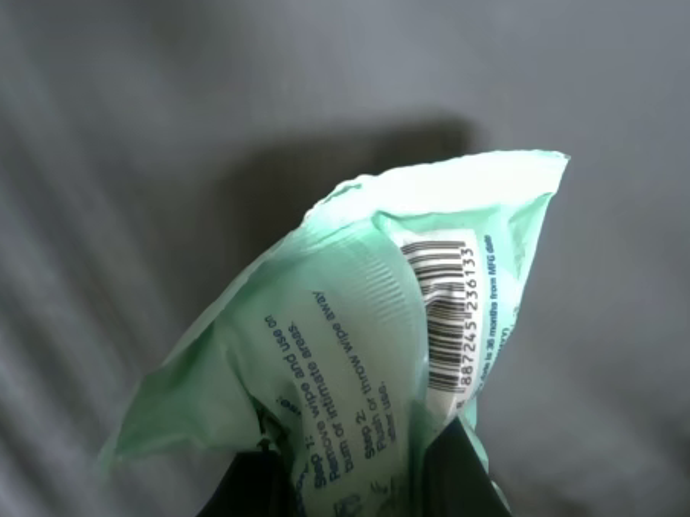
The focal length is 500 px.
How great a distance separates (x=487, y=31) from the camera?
104mm

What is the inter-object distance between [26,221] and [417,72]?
0.305 feet

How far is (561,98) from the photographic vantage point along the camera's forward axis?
108 millimetres

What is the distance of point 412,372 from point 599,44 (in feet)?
0.282

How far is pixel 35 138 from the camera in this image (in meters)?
0.107

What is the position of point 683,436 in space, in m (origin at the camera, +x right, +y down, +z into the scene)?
(0.091, 0.048, 0.132)

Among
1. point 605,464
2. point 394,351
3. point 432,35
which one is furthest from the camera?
point 605,464

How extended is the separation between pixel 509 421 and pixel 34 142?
0.128 m

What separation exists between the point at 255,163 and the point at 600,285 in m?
0.087

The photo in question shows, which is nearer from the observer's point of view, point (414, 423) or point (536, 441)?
point (414, 423)

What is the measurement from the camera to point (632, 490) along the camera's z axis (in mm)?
131

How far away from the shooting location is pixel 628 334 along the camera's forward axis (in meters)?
0.123

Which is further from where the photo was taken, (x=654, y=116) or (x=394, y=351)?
(x=654, y=116)

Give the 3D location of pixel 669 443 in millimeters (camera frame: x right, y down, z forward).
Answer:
(87, 50, 132)

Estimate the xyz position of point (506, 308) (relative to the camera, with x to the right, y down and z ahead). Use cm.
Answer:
(2.5, 0.8, 7.8)

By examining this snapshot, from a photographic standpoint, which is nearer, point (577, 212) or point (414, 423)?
point (414, 423)

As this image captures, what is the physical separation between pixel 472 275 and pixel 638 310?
7.2 centimetres

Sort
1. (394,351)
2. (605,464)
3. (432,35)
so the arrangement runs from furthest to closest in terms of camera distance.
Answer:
1. (605,464)
2. (432,35)
3. (394,351)

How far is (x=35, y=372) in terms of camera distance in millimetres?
119

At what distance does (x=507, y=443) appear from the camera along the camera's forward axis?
0.123 meters

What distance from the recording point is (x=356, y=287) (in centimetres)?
7.3

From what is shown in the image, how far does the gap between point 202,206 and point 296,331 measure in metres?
0.055

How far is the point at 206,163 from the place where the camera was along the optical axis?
11.1cm
